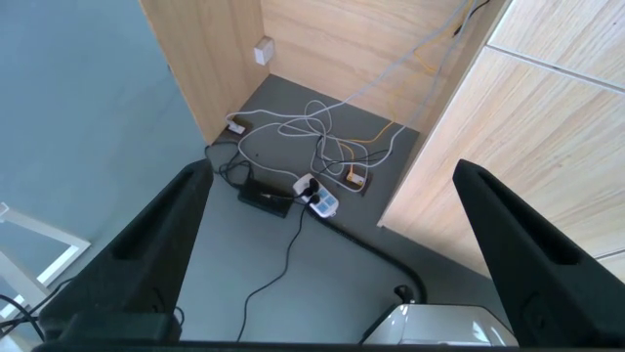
Operator: I'd like the distance from the camera to pixel column 352, row 109.
A: 0.8 m
B: 0.3 m
C: 1.3 m
D: 0.5 m
Robot: C
Operator: Of the two, pixel column 244, row 123 and pixel column 426, row 333, which one is farther back?
A: pixel column 426, row 333
B: pixel column 244, row 123
Robot: B
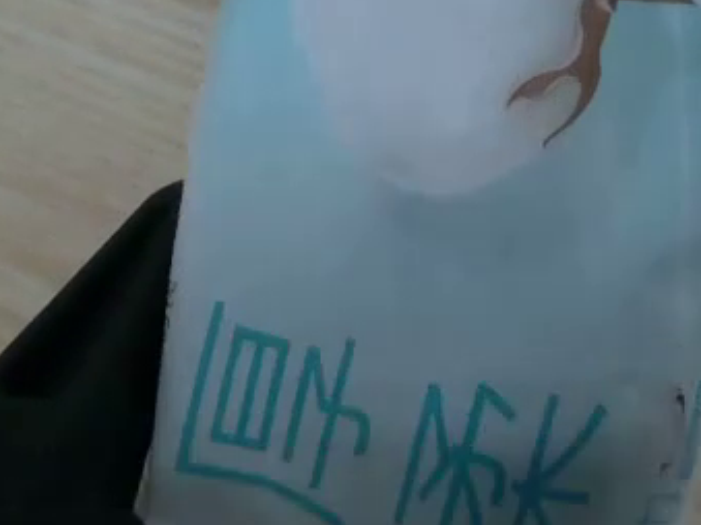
Operator: I'd like the distance from the camera to pixel column 141, row 300. Round it.
Robot: 0.1 m
Operator: Of the two, pixel column 1, row 278 and pixel column 38, row 457, which one is farther back?
A: pixel column 1, row 278
B: pixel column 38, row 457
Robot: A
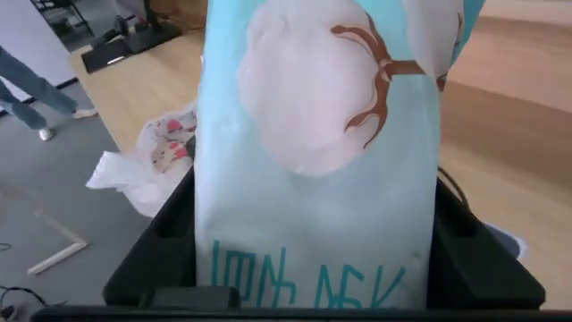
Operator: I'd like the distance from the camera to pixel column 33, row 301.
A: 2.6 m
B: 9.3 m
C: 1.4 m
D: 4.9 m
Robot: C
Operator: Of the two, pixel column 69, row 196 and pixel column 543, row 146, which one is farther back?
A: pixel column 543, row 146
B: pixel column 69, row 196
Robot: B
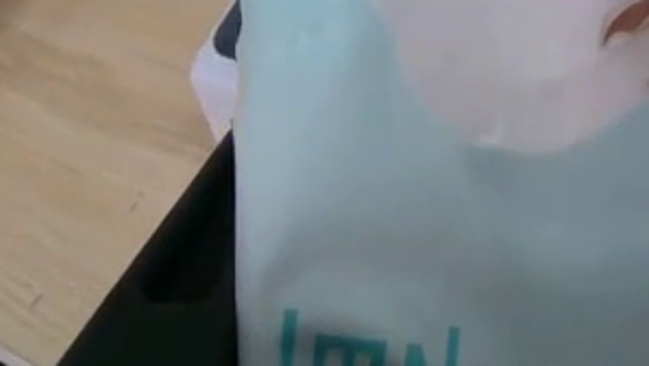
Operator: I'd like the distance from the camera to pixel column 11, row 295.
A: 0.3 m
B: 0.5 m
Robot: A
Operator: Of the two, pixel column 101, row 20 and pixel column 151, row 123, which one is farther back?
A: pixel column 151, row 123
B: pixel column 101, row 20
Robot: B
